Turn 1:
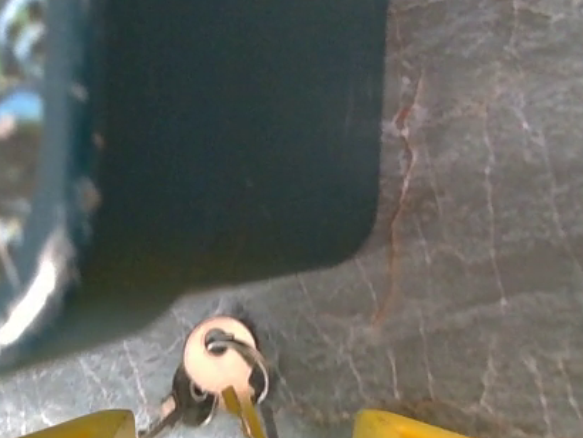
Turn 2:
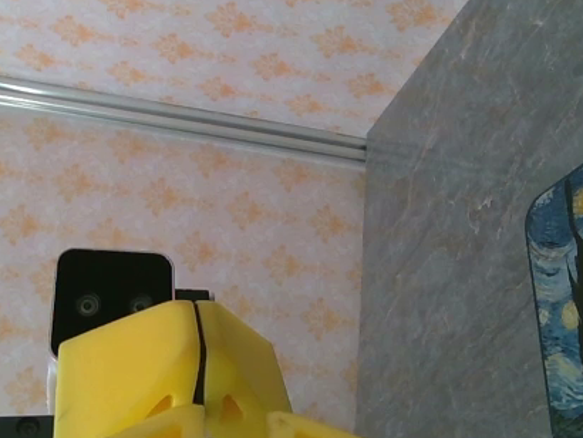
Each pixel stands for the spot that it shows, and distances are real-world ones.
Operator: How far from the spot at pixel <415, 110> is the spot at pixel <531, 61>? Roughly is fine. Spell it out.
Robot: eight inches
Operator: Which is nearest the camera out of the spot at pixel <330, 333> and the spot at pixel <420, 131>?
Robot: the spot at pixel <420, 131>
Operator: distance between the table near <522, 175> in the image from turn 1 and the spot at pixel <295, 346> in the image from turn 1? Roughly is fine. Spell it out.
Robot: two inches
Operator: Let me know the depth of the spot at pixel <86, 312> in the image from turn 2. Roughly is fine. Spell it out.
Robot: seven inches
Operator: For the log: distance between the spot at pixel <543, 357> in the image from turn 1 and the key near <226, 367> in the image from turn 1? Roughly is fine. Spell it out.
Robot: two inches
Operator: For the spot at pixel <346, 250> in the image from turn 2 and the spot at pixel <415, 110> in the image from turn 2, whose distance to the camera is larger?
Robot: the spot at pixel <346, 250> in the image from turn 2
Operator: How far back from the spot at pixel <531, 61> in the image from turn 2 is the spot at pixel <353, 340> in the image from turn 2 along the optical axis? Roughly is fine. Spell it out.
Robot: fourteen inches
